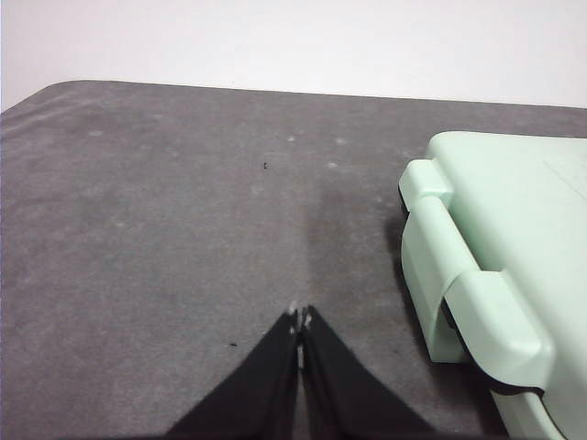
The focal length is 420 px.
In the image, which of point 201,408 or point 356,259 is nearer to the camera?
point 201,408

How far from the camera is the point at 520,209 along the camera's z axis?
0.24 metres

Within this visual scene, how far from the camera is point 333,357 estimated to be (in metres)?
0.09

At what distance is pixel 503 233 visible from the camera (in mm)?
219

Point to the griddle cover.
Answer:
(514, 238)

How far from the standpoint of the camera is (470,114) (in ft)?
2.10

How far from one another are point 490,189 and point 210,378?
199 mm

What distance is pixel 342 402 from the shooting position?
73mm

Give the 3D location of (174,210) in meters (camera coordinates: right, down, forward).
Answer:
(-0.112, -0.009, 0.370)

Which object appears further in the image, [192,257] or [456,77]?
[456,77]

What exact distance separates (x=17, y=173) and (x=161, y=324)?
0.26 m

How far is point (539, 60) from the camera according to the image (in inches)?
25.51

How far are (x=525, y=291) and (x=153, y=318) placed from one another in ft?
0.69

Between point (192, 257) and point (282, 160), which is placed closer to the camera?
point (192, 257)

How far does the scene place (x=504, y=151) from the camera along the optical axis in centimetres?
30.5

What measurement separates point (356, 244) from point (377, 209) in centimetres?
6.3

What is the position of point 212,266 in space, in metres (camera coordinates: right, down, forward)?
(-0.066, 0.034, 0.311)

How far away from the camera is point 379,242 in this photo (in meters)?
0.35
